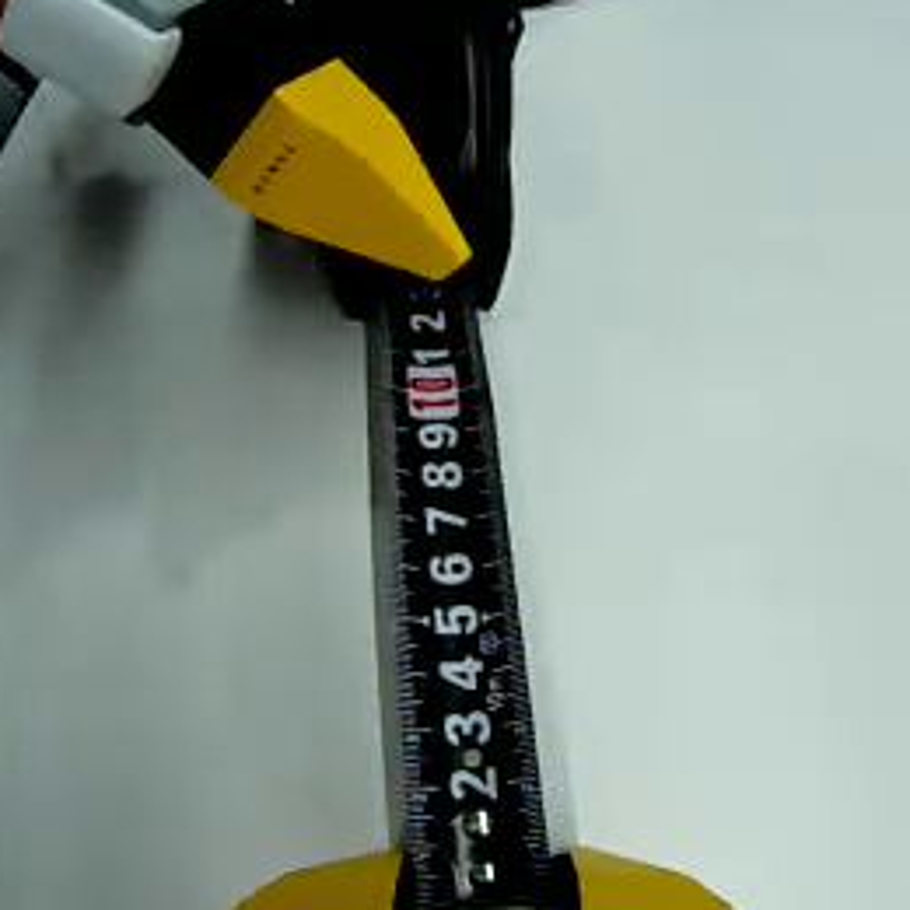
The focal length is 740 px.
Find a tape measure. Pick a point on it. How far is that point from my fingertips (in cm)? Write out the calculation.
Where the fingertips would meet: at (507, 823), depth ~ 12.5 cm
Tape measure: at (474, 838), depth ~ 10.6 cm
Forward = object depth - fingertip depth = 10.6 - 12.5 = -1.9 cm
Right of the fingertips ~ -0.6 cm
Down from the fingertips ~ -0.7 cm
Straight-line distance = sqrt(forward**2 + right**2 + down**2) = sqrt((-1.9)**2 + (-0.6)**2 + (-0.7)**2) = 2.1 cm
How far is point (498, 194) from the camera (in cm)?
15.5
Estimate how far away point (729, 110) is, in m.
0.210
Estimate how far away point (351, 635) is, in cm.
14.3
